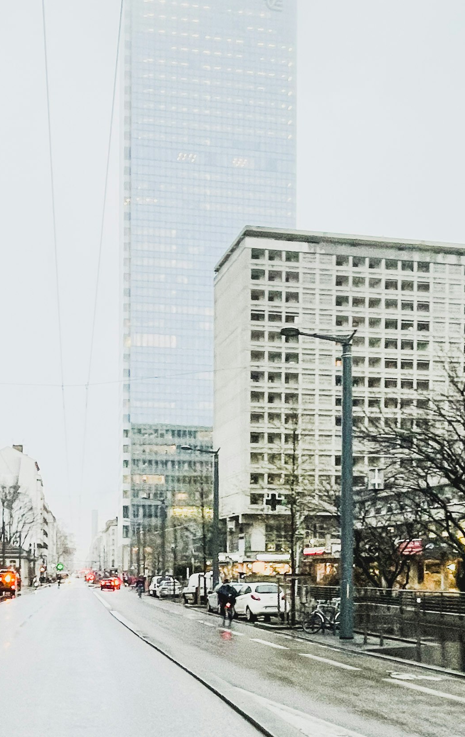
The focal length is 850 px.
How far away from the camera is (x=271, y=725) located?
10068 millimetres

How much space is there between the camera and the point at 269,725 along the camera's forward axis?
1005 centimetres

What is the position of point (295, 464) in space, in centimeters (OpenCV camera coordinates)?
(278, 449, 3855)

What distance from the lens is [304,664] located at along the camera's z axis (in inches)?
723

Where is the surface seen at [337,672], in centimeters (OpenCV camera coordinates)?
(215, 628, 1698)

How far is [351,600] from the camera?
24.9 m

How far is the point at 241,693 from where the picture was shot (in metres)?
12.8

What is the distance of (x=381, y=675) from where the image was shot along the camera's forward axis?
16730 millimetres

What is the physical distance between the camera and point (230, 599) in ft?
111

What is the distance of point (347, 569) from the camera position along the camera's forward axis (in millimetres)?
25025

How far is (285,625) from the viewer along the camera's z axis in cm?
3236

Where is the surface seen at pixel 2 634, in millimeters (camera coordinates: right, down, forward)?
(-7351, 8511, 25618)
